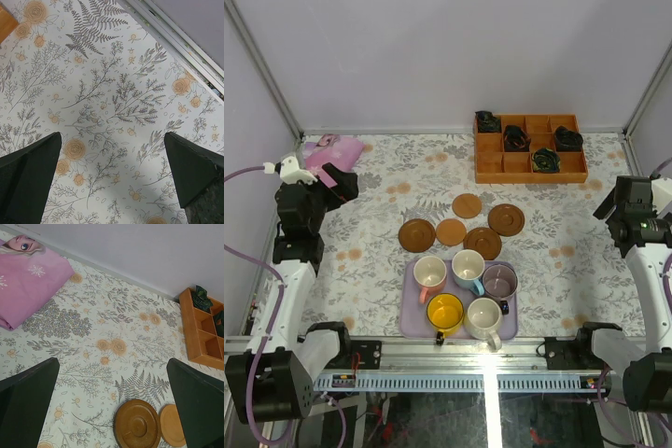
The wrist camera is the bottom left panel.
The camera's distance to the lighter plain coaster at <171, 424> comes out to 0.408 m.
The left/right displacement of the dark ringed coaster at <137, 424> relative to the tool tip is 0.046 m right.
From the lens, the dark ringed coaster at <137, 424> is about 0.374 m away.
